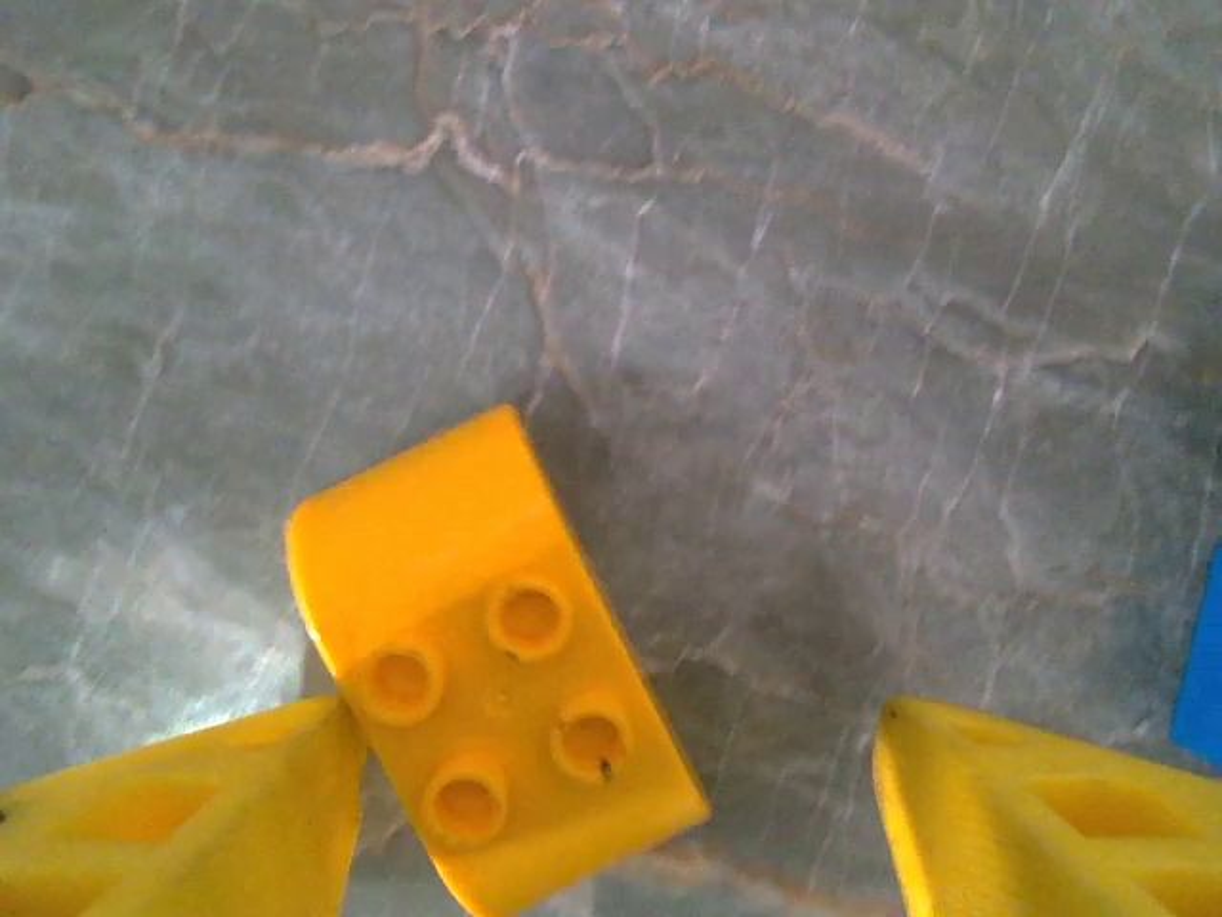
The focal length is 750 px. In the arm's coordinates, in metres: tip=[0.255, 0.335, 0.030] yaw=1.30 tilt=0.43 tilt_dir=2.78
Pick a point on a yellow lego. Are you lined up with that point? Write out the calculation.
Yellow lego: at (487, 669)
Where the gripper would land: (621, 733)
Offset right in the image ~ -0.015 m
Offset up in the image ~ 0.010 m
Image right, in the arm's axes = (cos(yaw), sin(yaw)) = (cos(1.30), sin(1.30)) = (0.267, 0.964)
Image up, in the arm's axes = (-sin(yaw), cos(yaw)) = (-0.964, 0.267)
Move = offset right * image right + offset up * image up = -0.015 * (0.267, 0.964) + 0.010 * (-0.964, 0.267) = (-0.014, -0.012) m
New position = tip + move = (0.255, 0.335) + (-0.014, -0.012) = (0.241, 0.323) m
Length of the move = sqrt((-0.014)**2 + (-0.012)**2) = 0.018 m
Lined up (within 0.02 m)? 0.018 < 0.02, so yes
